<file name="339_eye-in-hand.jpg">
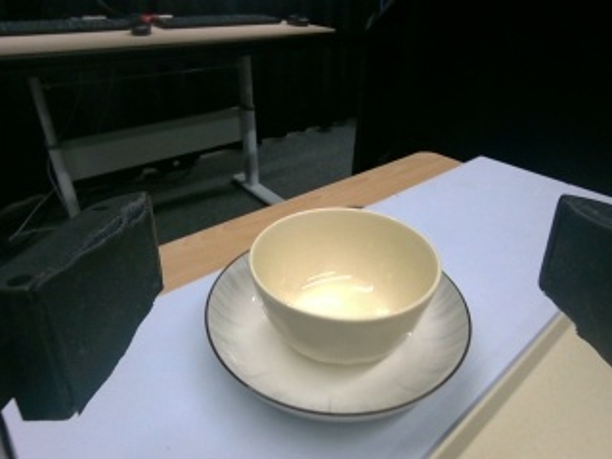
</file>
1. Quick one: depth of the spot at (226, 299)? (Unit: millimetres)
It's roughly 306 mm from the lens.
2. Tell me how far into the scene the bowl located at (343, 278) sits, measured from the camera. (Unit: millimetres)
About 331 mm from the camera.
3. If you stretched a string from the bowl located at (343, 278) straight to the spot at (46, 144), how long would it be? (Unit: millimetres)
1416 mm or so.
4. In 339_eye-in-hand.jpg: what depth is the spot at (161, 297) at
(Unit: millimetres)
I'd say 345 mm.
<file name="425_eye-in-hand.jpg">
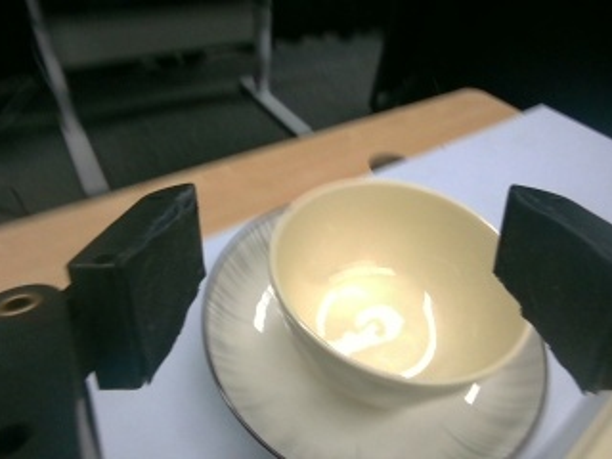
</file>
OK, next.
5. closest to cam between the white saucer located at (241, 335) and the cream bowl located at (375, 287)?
Going with the white saucer.
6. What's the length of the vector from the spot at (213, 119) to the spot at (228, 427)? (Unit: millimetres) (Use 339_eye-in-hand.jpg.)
I'd say 1707 mm.
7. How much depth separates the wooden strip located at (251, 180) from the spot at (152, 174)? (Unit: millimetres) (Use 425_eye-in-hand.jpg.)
991 mm.
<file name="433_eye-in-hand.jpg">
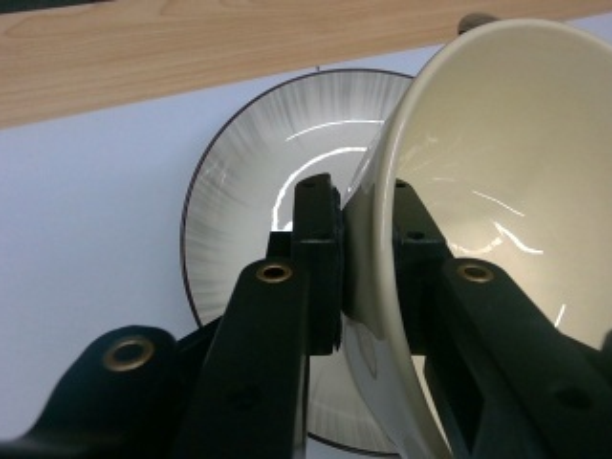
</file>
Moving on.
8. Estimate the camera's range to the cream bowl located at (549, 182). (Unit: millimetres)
Depth: 130 mm.
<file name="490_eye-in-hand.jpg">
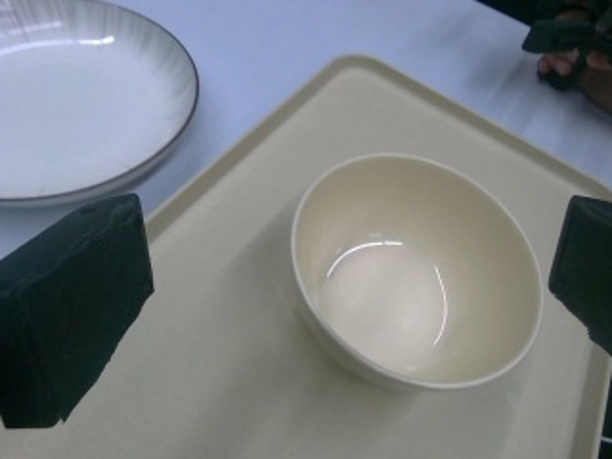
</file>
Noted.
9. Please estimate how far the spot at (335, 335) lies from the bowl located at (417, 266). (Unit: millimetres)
About 107 mm apart.
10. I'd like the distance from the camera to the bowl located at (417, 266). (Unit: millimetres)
It's about 254 mm away.
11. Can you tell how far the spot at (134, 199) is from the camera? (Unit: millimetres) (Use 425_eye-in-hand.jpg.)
Roughly 342 mm.
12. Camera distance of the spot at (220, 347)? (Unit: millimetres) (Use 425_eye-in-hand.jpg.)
About 206 mm.
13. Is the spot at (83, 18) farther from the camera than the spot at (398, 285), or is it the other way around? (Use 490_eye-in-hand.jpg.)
The spot at (83, 18) is the farther one.
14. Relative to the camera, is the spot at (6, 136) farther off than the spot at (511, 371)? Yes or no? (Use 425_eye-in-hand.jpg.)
yes
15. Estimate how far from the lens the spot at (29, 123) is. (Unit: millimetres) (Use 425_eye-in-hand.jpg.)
1548 mm from the camera.
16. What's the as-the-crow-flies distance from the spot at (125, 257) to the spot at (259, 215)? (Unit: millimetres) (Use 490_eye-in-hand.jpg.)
Looks like 187 mm.
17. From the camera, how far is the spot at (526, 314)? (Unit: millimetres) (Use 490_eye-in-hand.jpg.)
Around 194 mm.
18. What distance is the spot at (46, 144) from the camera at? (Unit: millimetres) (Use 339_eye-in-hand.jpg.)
Estimated at 1391 mm.
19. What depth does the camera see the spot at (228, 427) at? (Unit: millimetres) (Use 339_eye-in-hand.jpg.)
Roughly 244 mm from the viewpoint.
